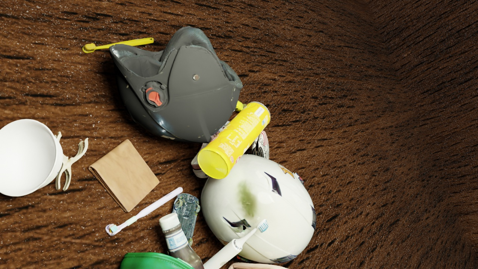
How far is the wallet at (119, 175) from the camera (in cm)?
68.0
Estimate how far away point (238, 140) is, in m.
0.698
